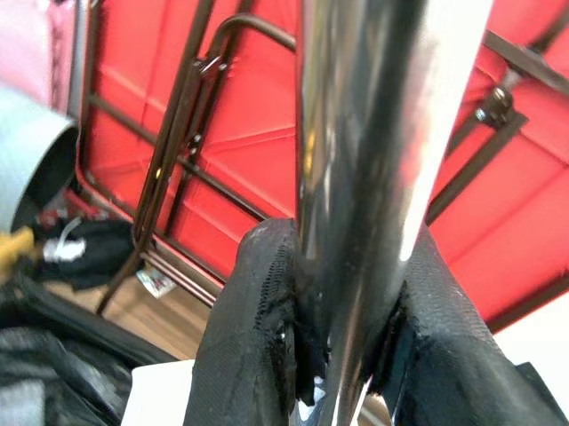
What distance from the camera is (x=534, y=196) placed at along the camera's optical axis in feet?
1.590

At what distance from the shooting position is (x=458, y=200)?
1.725 feet

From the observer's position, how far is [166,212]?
764 millimetres

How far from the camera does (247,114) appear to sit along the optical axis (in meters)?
0.594

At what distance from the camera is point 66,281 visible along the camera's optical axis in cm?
86.1

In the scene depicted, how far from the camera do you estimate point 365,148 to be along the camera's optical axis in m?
0.055

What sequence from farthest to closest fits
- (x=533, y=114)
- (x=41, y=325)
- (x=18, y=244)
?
(x=18, y=244)
(x=41, y=325)
(x=533, y=114)

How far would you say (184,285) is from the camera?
76.9cm

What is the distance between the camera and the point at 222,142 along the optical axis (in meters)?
0.639

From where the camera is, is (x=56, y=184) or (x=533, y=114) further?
(x=56, y=184)

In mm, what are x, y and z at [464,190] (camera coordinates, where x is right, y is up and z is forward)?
(257, 27, 515)

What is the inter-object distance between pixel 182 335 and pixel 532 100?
0.846 metres

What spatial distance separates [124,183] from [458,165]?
0.664m

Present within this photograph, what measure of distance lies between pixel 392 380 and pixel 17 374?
0.636 meters

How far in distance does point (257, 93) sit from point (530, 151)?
38.9 cm

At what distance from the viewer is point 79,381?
511mm

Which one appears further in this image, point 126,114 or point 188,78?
point 126,114

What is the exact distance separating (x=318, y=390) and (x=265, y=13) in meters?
0.538

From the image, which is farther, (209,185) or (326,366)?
(209,185)

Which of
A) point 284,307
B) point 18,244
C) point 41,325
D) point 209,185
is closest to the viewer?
point 284,307

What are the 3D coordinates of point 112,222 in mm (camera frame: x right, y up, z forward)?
(-436, -32, 914)

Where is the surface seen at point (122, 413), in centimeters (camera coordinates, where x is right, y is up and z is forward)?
(-22.8, -28.6, 50.6)

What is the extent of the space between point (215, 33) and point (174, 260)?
50.5 centimetres
